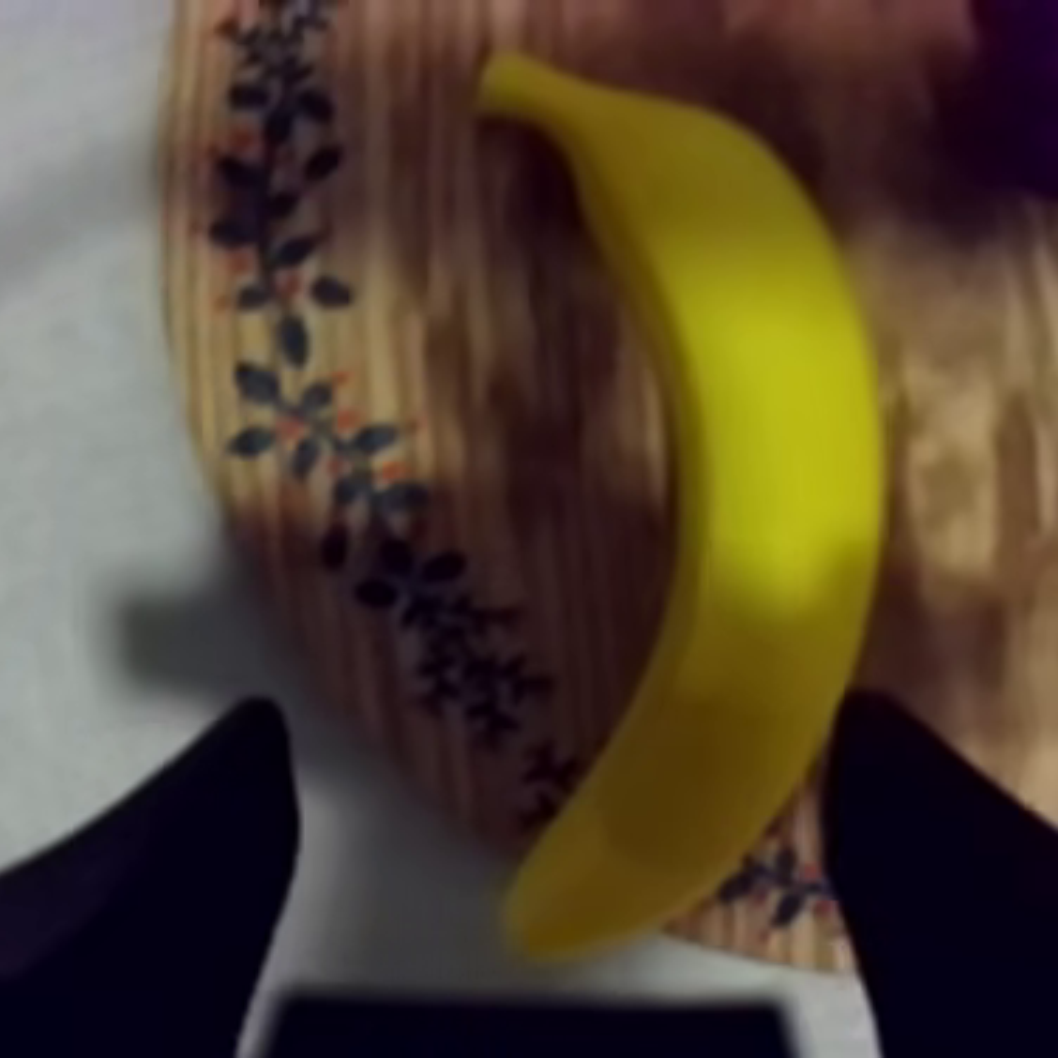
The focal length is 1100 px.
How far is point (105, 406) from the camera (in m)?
0.183
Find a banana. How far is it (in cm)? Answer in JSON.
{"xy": [716, 240], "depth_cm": 15.1}
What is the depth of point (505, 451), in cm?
18.1
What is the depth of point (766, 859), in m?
0.190
